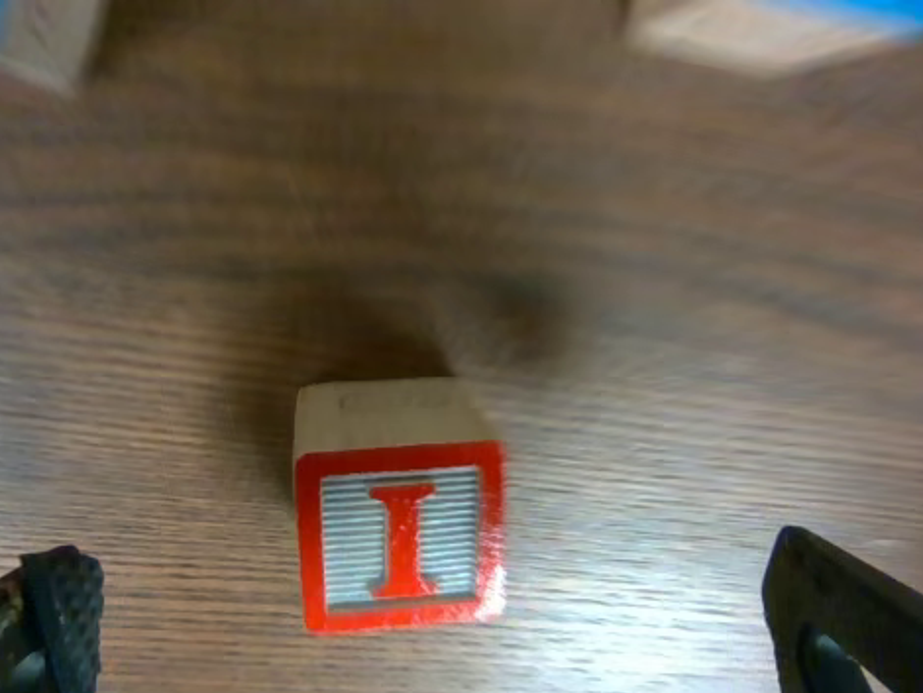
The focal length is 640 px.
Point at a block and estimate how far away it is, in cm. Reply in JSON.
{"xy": [397, 440], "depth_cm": 9.1}
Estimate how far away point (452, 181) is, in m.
0.111
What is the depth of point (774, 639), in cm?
8.5
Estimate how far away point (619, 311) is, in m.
0.121
